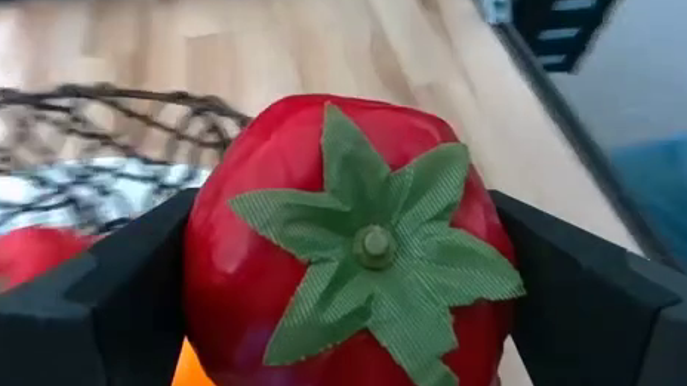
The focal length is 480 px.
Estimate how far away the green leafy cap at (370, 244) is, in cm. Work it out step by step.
Real size ≈ 4.6 cm
Endpoints: (250, 226), (510, 266)
Apparent size = √((510 − 250)² + (266 − 226)²) = 263 px
Distance from the camera = focal length × real size / apparent size = 480 × 4.6 / 263 = 8.4 cm
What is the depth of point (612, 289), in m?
0.065
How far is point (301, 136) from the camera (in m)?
0.092
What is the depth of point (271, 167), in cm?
9.0
